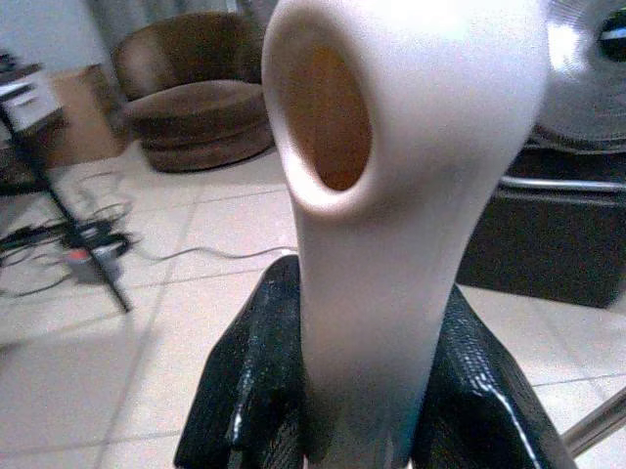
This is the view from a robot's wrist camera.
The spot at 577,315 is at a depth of 911mm.
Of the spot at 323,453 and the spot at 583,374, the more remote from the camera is the spot at 583,374.
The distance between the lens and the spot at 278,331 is 62mm.
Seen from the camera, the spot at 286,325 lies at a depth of 63mm.
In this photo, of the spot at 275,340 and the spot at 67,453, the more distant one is the spot at 67,453.
